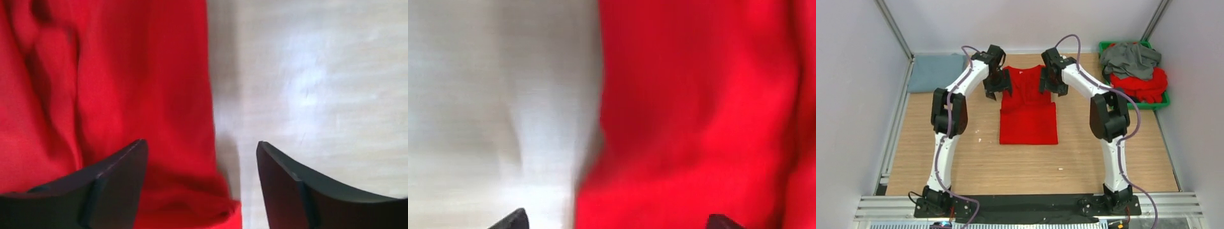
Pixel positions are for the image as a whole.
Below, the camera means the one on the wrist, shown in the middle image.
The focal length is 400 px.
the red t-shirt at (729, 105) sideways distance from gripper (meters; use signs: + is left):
-0.04
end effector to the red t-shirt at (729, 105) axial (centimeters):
4
